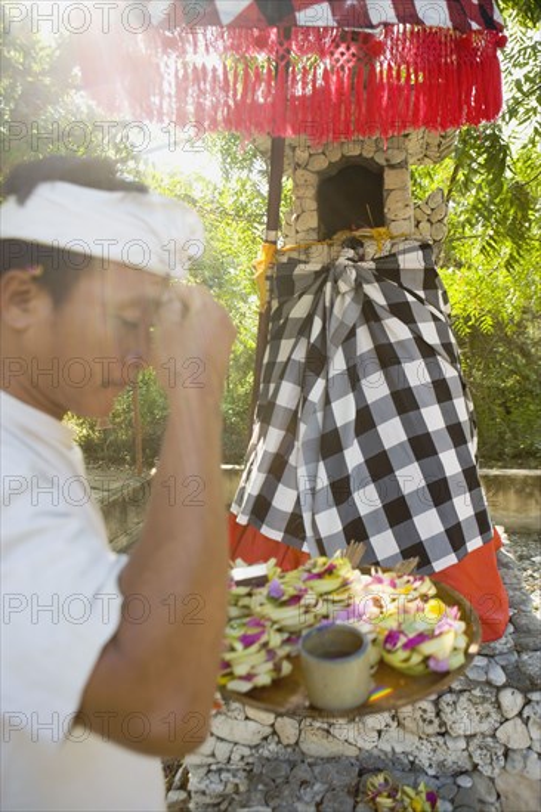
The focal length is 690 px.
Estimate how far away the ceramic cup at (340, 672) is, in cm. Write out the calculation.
Opposite edges: (335, 622), (335, 712)
True span ~ 17.4 cm
Span in the image = 712 - 622 = 90 px
Depth = focal length * true span / span in the image = 690 * 17.4 / 90 = 133.4 cm
